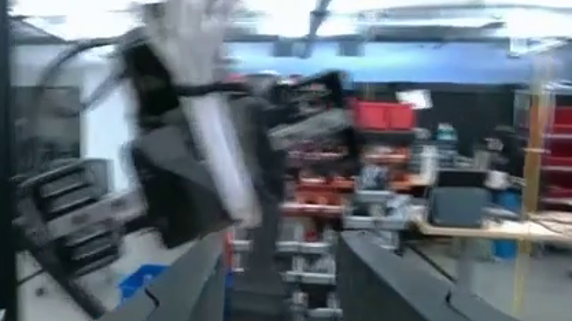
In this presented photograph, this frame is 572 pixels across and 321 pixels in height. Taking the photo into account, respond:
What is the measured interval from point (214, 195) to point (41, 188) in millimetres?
97

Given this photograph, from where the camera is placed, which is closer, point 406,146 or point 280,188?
point 280,188

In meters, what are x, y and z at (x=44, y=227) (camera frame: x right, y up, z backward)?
(-0.122, -0.034, -0.209)

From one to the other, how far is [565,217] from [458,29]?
2973 millimetres

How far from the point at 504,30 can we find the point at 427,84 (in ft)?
3.268

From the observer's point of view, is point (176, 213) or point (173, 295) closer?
point (173, 295)

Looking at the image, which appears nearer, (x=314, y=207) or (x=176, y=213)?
(x=176, y=213)

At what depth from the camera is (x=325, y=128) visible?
0.254 m

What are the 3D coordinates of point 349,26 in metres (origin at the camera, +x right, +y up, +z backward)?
(0.647, 1.414, -4.836)

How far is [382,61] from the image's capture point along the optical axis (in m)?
4.932

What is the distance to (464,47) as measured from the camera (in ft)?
16.568

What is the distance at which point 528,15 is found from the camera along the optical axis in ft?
16.695

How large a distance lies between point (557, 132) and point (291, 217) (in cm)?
358.6

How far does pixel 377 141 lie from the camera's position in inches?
92.33

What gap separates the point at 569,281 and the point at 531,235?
7.763 ft

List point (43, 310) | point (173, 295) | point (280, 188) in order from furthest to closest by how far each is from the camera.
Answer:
point (43, 310), point (280, 188), point (173, 295)

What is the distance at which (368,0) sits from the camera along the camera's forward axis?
4.719m

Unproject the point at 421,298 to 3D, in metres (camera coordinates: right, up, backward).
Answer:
(0.021, -0.022, -0.072)

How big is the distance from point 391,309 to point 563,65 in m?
5.990

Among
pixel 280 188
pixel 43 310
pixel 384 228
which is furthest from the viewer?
pixel 43 310

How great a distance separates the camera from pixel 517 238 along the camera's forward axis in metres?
2.186

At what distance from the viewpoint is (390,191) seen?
90.86 inches

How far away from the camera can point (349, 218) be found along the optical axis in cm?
225.8
